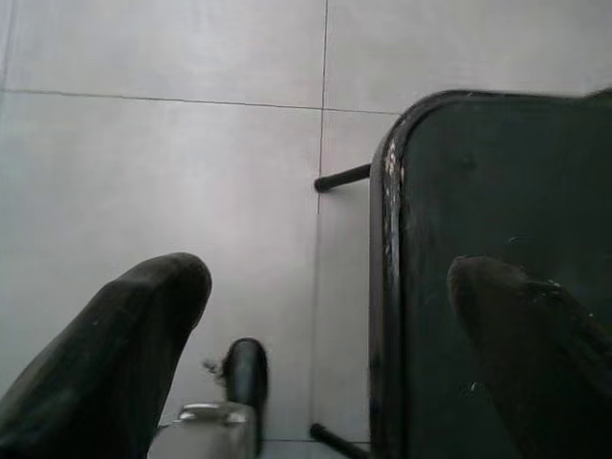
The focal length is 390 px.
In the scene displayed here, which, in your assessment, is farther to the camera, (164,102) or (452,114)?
(164,102)

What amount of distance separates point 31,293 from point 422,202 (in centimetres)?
67.5

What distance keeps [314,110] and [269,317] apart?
1.211 feet

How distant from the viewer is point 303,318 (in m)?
0.659

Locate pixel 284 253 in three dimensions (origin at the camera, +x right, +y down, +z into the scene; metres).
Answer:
(-0.038, 0.050, 0.667)

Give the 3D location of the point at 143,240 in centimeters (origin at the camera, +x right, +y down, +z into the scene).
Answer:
(-27.7, 2.6, 65.9)

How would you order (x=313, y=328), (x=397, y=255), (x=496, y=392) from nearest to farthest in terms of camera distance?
(x=496, y=392)
(x=397, y=255)
(x=313, y=328)

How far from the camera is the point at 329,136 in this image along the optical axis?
68.3cm

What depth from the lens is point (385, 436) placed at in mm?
226

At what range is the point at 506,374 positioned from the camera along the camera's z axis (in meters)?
0.080

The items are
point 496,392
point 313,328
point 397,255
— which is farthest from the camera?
point 313,328

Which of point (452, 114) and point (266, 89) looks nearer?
point (452, 114)

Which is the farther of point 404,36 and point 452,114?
point 404,36

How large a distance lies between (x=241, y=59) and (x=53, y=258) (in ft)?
1.540

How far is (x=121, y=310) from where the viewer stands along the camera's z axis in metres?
0.066

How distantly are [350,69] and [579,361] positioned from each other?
2.286 ft

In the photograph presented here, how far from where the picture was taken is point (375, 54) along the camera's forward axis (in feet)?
2.270

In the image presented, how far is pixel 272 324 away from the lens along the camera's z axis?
656mm

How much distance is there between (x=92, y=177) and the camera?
664 millimetres

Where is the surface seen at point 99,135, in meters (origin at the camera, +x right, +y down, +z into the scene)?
(-0.358, -0.156, 0.670)

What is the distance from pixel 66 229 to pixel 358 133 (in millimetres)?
527

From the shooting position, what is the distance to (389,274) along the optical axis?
24.3 centimetres

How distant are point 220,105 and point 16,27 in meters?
0.379
